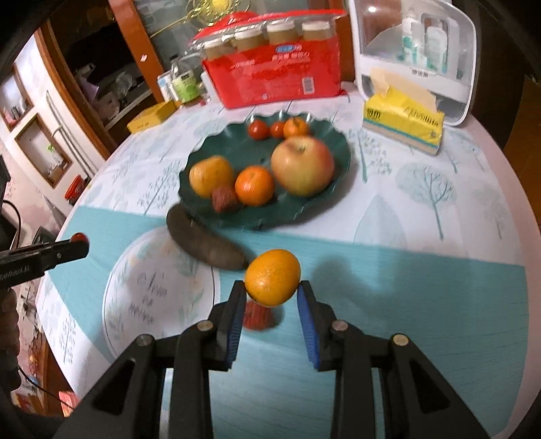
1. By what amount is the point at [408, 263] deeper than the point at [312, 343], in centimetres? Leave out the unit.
9.5
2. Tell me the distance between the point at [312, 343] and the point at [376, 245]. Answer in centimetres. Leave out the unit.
14.8
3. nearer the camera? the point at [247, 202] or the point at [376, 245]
point at [376, 245]
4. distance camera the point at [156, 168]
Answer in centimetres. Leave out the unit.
37.0
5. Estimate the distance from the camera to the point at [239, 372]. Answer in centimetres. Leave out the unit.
15.3
